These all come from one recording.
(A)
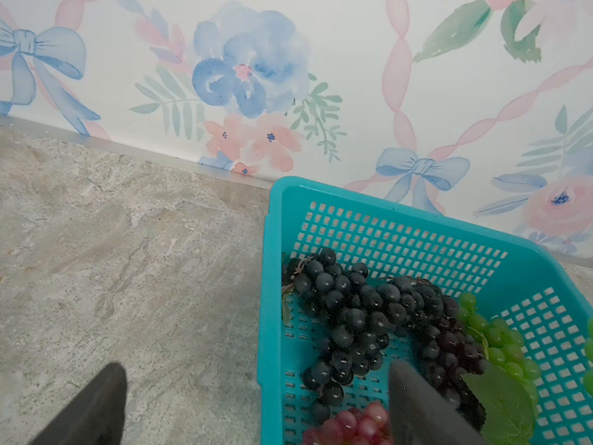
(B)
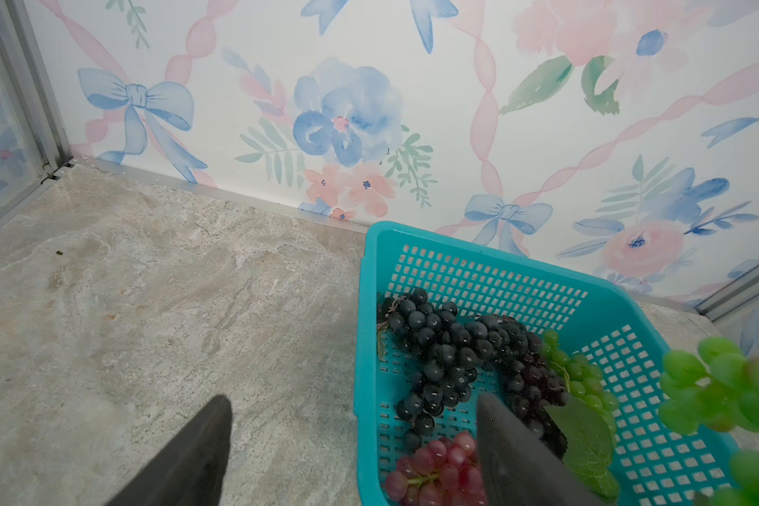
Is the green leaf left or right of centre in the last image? Right.
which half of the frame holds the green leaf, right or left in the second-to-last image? Right.
